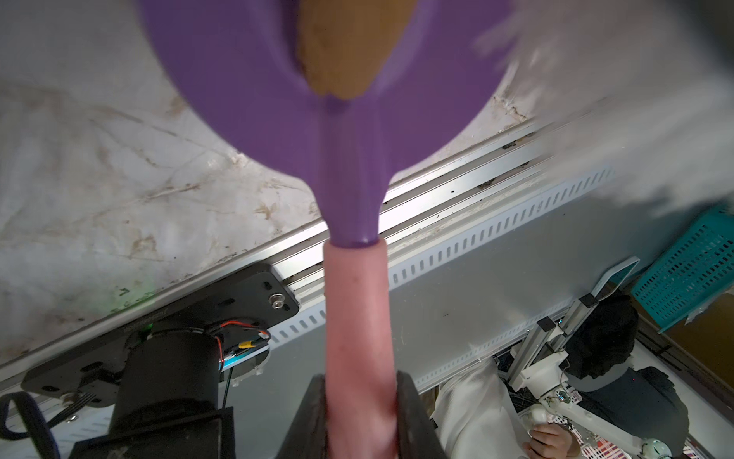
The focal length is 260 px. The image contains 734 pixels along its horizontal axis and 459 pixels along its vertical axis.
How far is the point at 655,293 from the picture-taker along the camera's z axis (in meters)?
0.66

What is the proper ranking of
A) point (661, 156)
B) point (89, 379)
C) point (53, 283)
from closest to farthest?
point (53, 283) < point (89, 379) < point (661, 156)

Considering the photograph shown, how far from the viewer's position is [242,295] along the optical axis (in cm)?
21.0

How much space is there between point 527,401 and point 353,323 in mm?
1084

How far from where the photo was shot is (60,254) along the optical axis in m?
0.15

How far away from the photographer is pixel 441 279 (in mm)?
329

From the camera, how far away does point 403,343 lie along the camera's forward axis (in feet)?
1.31

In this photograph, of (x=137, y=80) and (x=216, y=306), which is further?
(x=216, y=306)

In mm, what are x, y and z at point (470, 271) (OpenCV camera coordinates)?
(137, 53, 345)

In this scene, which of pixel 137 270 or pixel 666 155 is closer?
pixel 137 270

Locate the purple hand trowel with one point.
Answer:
(344, 139)

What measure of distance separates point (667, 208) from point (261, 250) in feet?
2.17

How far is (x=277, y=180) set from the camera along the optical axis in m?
0.17

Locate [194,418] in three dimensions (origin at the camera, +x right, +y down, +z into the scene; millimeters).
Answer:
(-118, 121, 171)

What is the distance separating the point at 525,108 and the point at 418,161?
98 millimetres

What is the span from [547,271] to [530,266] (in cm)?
6.3

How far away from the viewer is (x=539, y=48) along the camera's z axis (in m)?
0.19

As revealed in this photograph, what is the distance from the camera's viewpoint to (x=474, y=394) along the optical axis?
2.682 feet
